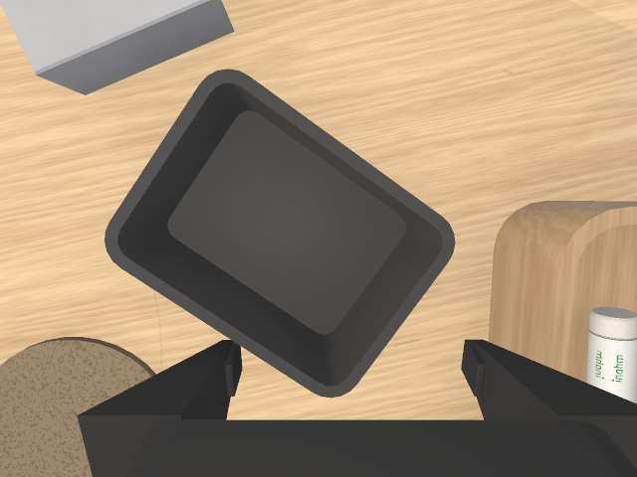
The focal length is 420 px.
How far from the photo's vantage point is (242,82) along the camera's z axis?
0.420ft

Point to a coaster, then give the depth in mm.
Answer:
(55, 400), 189 mm

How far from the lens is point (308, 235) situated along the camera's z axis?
18.4 centimetres

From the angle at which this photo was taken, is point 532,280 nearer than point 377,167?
Yes

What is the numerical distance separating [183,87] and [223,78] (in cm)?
5.9

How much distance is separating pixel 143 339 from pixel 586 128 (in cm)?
21.7

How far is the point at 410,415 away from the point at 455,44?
0.168m

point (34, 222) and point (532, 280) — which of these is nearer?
point (532, 280)

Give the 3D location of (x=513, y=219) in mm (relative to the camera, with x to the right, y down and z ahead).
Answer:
(85, -8, 184)

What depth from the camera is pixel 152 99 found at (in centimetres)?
17.7

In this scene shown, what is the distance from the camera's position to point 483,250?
0.625 ft

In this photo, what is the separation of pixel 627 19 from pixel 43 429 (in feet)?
1.022

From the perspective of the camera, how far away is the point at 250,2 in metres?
0.174

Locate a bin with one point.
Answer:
(278, 235)

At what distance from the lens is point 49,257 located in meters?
0.184

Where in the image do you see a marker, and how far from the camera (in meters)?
(613, 351), 0.178 meters

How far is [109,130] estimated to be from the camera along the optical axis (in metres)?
0.178

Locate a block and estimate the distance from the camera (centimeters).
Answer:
(109, 36), 14.1 centimeters

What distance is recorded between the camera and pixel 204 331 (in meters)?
0.191

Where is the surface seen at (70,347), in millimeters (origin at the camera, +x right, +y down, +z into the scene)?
(-109, 48, 186)

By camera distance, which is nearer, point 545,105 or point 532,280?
point 532,280
